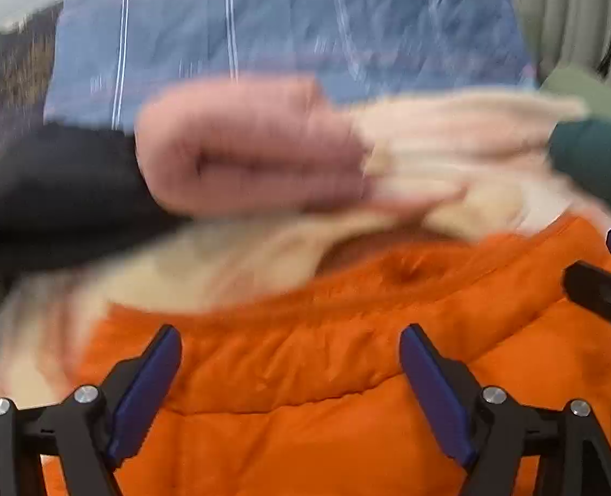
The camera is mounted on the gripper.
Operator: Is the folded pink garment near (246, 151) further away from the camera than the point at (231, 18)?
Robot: Nope
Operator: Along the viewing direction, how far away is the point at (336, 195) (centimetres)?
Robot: Approximately 31.9 centimetres
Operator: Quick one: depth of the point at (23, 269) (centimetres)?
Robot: Approximately 21.6 centimetres
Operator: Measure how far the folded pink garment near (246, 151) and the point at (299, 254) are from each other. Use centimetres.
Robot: Approximately 9.7 centimetres
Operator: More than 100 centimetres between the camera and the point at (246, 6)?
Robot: Nope
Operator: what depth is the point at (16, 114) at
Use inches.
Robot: Approximately 26.6 inches
